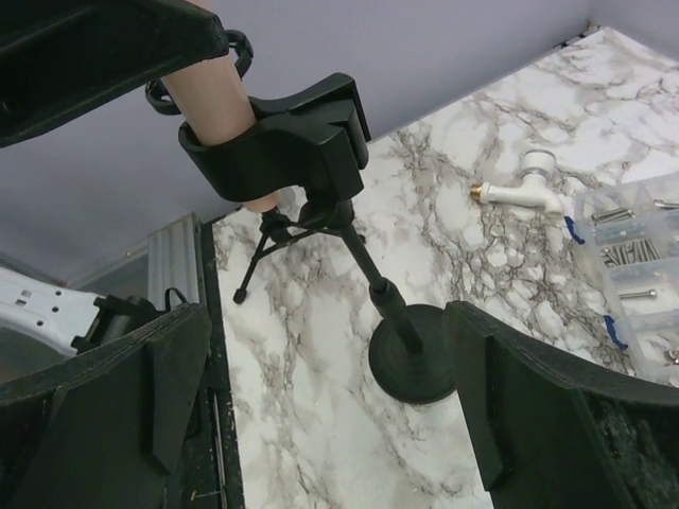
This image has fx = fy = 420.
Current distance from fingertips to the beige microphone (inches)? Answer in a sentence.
The Euclidean distance from the gripper fingertips to the beige microphone is 4.5 in.
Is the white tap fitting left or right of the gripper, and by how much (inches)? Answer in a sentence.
The left-right offset of the white tap fitting with respect to the end effector is 9.6 in right.
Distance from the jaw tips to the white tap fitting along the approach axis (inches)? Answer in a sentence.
Along the gripper's pointing direction, the white tap fitting lies ahead of the fingertips by 12.7 in.
